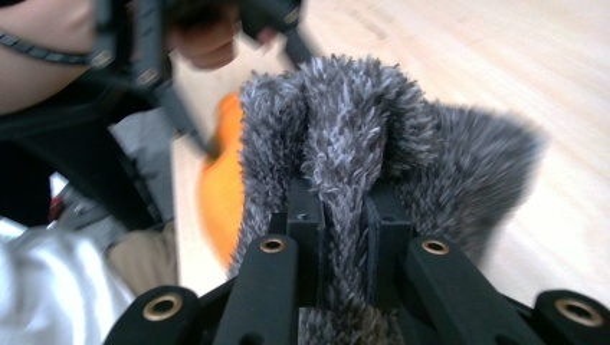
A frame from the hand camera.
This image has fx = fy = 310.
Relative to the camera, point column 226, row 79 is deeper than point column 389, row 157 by 29 cm.
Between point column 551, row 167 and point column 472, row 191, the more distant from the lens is point column 551, row 167.
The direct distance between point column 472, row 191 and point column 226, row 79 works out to 35 cm.
